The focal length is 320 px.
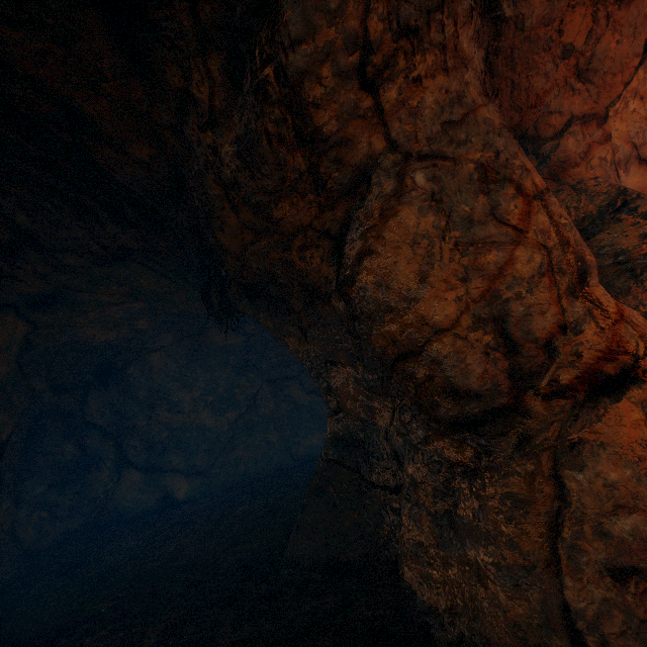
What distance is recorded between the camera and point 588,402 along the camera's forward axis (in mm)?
1961

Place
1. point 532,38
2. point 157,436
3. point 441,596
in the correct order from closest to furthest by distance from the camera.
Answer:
point 441,596 < point 532,38 < point 157,436

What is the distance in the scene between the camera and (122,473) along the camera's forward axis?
8.17m

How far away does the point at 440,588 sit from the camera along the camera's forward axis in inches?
84.8

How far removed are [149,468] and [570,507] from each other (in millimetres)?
9437

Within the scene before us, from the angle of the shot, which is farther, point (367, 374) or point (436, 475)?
point (367, 374)

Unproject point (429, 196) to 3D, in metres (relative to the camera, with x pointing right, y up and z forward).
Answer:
(0.71, 0.85, 2.17)

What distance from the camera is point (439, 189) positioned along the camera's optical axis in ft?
7.12

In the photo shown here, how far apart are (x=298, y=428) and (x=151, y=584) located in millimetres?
5765

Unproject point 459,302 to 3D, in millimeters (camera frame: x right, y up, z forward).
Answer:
(889, 136, 2115)

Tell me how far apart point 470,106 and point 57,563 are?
9.00m

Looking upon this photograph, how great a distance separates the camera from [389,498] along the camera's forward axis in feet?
10.9

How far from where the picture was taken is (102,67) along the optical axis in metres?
2.55

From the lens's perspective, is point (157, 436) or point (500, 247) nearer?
point (500, 247)

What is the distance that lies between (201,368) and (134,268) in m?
4.04

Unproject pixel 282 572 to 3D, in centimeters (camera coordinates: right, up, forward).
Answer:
(-45, -272, 353)

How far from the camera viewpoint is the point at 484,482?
214 cm

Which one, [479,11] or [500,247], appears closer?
[500,247]

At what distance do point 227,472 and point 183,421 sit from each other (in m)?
1.89

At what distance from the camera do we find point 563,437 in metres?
1.90

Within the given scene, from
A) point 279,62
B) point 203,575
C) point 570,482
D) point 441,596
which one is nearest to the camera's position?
point 570,482

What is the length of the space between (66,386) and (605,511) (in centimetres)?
926

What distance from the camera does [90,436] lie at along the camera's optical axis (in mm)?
7973
